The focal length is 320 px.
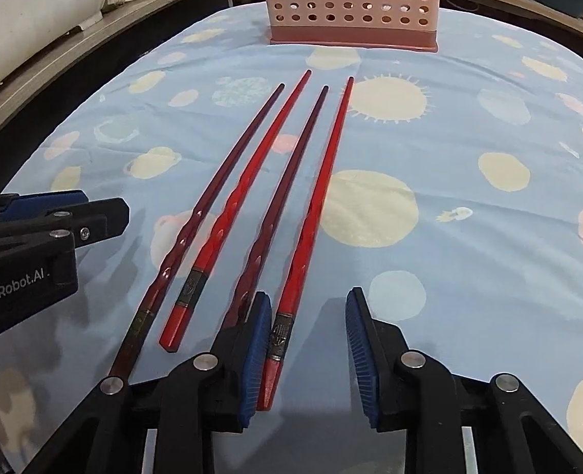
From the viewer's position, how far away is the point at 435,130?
7.36 inches

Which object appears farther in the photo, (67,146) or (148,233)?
(67,146)

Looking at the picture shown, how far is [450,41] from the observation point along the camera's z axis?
11.01 inches

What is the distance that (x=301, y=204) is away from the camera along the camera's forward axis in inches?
6.47

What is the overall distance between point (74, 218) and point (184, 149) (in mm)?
113

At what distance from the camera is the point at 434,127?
0.189 metres

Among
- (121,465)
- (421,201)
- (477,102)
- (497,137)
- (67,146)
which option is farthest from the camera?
(67,146)

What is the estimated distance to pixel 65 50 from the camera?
0.289 metres

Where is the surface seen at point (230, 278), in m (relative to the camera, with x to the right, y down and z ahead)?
(-0.028, 0.019, 0.144)

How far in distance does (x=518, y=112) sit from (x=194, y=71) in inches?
12.19

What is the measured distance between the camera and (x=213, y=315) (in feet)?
0.439

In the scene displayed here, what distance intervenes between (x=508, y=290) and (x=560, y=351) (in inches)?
1.59

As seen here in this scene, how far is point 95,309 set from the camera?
5.60 inches

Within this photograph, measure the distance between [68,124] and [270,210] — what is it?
29.7cm

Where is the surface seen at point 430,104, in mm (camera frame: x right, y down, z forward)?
(102, -97, 204)

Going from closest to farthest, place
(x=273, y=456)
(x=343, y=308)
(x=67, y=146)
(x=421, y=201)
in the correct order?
1. (x=273, y=456)
2. (x=343, y=308)
3. (x=421, y=201)
4. (x=67, y=146)

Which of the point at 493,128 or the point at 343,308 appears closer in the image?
the point at 343,308

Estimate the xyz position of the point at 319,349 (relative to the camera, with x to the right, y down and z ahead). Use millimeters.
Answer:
(11, 44, 120)

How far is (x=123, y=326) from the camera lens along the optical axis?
0.135 metres

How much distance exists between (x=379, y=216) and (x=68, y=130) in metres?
0.329

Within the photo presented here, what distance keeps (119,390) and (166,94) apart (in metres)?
0.281

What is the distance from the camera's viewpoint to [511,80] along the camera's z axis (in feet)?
0.724

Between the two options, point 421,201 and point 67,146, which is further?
point 67,146
